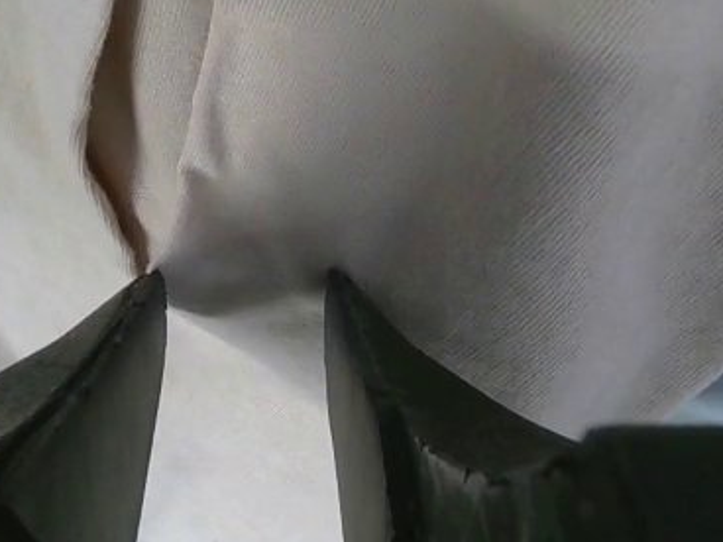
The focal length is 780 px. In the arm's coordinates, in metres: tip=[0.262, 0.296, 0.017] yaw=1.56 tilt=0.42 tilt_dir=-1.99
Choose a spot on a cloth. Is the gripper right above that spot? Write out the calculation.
Cloth: at (511, 24)
Going straight down, the gripper lands at: (243, 292)
Offset right in the picture: about 0.038 m
Offset up in the picture: about 0.063 m
Picture right, in the arm's axes = (cos(yaw), sin(yaw)) = (cos(1.56), sin(1.56)) = (0.011, 1.000)
Picture up, in the arm's axes = (-sin(yaw), cos(yaw)) = (-1.000, 0.011)
Move = offset right * picture right + offset up * picture up = 0.038 * (0.011, 1.000) + 0.063 * (-1.000, 0.011) = (-0.063, 0.039) m
Goal = tip + move = (0.262, 0.296) + (-0.063, 0.039) = (0.199, 0.335) m
Distance to move = sqrt((-0.063)^2 + 0.039^2) = 0.074 m
Lined up (within 0.02 m)? 0.074 >= 0.02, so no
